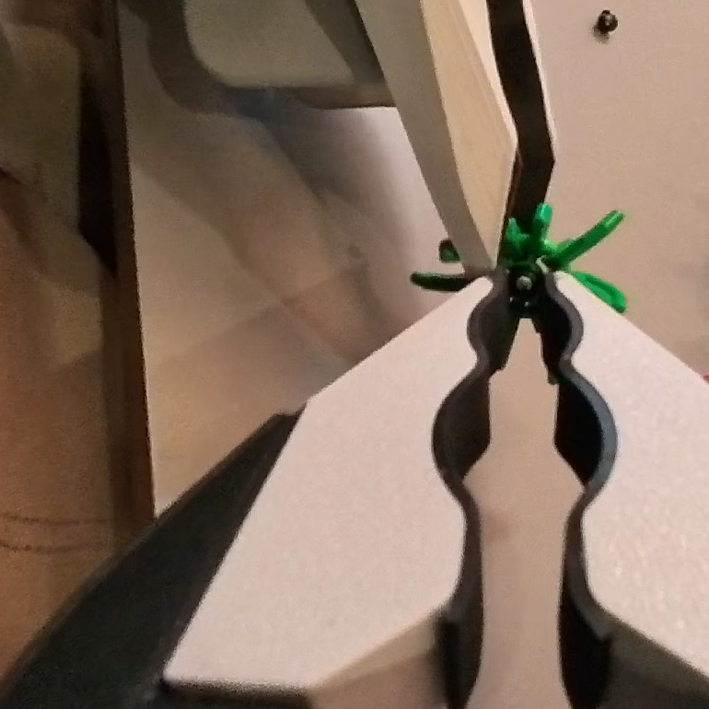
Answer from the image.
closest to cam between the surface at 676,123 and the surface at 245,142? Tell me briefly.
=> Should be the surface at 245,142.
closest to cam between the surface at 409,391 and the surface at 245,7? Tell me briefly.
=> Should be the surface at 409,391.
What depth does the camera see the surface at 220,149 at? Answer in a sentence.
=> I'd estimate 186 mm.
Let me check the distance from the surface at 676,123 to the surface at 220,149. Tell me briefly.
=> Roughly 167 mm.
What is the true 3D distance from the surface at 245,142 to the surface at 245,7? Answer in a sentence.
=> That's roughly 46 mm.
